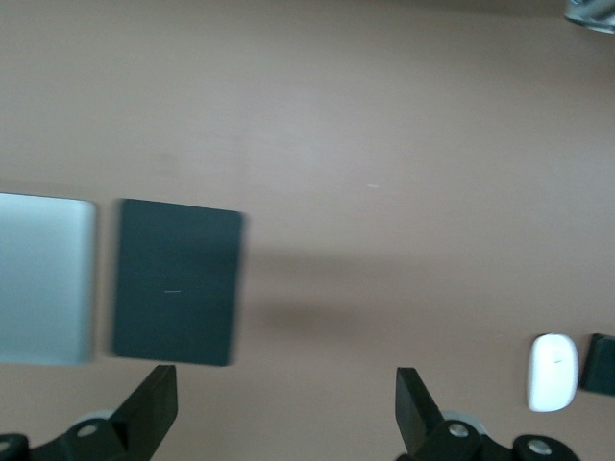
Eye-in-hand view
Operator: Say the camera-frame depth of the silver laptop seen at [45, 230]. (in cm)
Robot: Depth: 45cm.
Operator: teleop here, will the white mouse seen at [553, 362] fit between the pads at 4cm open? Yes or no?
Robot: no
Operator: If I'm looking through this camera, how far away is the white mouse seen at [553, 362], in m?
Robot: I'd say 0.51m.
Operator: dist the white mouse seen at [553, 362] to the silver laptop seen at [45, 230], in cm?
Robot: Best guess: 68cm.
